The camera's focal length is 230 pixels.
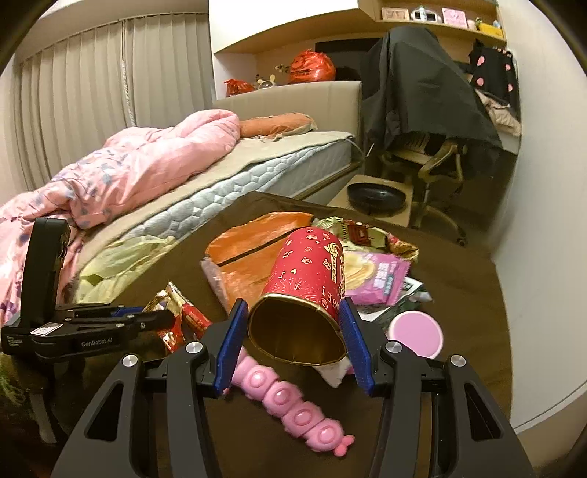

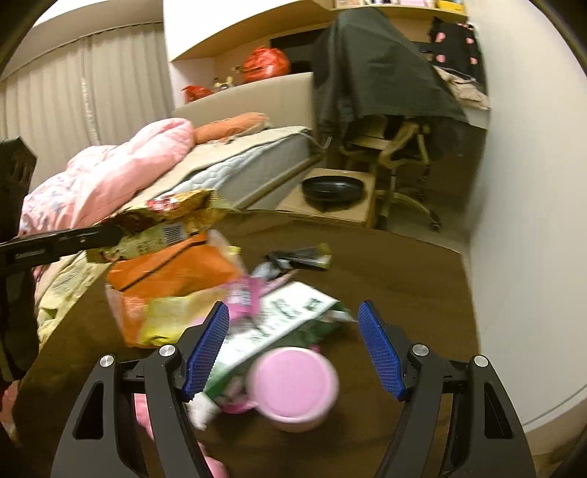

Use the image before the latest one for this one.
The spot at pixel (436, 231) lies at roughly 116.0 cm from the camera.
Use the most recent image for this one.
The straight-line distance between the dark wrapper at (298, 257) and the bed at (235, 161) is 59.3 cm.
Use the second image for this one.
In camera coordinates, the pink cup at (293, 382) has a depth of 11.4 cm.
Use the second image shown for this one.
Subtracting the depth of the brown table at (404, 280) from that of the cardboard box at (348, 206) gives 52.5 cm.
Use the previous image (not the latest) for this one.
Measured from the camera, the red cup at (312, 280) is 12.3 cm away.
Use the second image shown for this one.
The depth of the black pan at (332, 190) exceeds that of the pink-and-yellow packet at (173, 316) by 63.1 cm.
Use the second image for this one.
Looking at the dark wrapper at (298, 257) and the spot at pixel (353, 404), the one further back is the dark wrapper at (298, 257).
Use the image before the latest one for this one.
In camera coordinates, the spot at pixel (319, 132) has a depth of 118.3 cm.
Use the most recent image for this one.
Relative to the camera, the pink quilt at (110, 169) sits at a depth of 48.7 cm.
